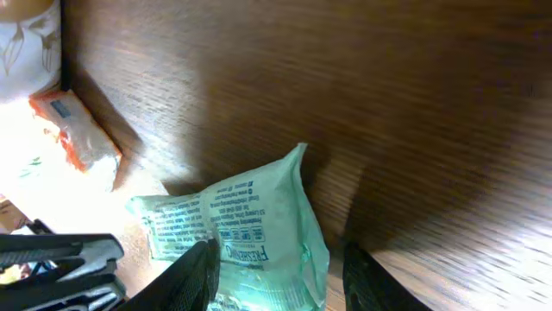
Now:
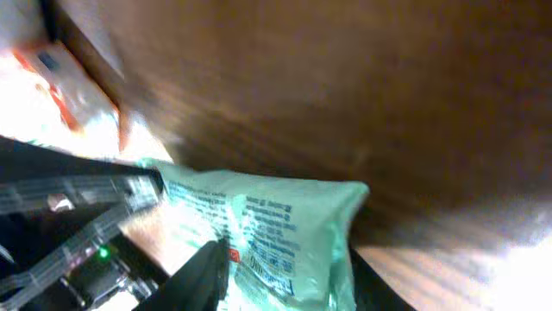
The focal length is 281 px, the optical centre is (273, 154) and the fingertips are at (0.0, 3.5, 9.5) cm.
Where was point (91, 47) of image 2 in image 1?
[104, 98]
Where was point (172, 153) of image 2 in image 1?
[169, 190]
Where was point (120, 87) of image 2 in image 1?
[125, 134]
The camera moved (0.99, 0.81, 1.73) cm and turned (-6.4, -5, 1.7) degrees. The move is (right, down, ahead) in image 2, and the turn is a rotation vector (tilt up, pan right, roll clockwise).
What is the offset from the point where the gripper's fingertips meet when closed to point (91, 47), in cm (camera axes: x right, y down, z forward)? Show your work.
Match in image 1: (104, 98)
Lens distortion: small
Corrected for the turn = (104, 98) rotated by (6.4, 5, -1.7) degrees = (130, 73)
Shift in x = 130 − 91 = 39 px
Pixels from centre = 130 − 273 = -143 px
Depth = (focal length × move right − pixels from centre × move ahead) / shift = (281 × 0.99 − (-143) × 1.73) / 39 = (278.19 − (-247.39)) / 39 = 525.58 / 39 = 13.5 cm
Right of the camera = (x − centre x) × depth / focal length = (91 − 273) × 13.5 / 281 = -8.7 cm
Down from the camera = (y − centre y) × depth / focal length = (47 − 154) × 13.5 / 281 = -5.1 cm
Offset = (right, down, depth) − fingertips = (-8.7, -5.1, 13.5) − (0.0, 3.5, 9.5) = (-8.7, -8.6, 4.0) cm
Is that point where the fingertips would close? no
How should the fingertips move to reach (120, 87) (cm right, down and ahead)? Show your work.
Match in image 1: (125, 134)
Lens distortion: small
Corrected for the turn = (125, 134) rotated by (6.4, 5, -1.7) degrees = (152, 107)
Shift in x = 152 − 120 = 32 px
Pixels from centre = 152 − 273 = -121 px
Depth = (focal length × move right − pixels from centre × move ahead) / shift = (281 × 0.99 − (-121) × 1.73) / 32 = (278.19 − (-209.33)) / 32 = 487.52 / 32 = 15.2 cm
Right of the camera = (x − centre x) × depth / focal length = (120 − 273) × 15.2 / 281 = -8.3 cm
Down from the camera = (y − centre y) × depth / focal length = (87 − 154) × 15.2 / 281 = -3.6 cm
Offset = (right, down, depth) − fingertips = (-8.3, -3.6, 15.2) − (0.0, 3.5, 9.5) = (-8.3, -7.1, 5.7) cm
Is that point where the fingertips would close? no
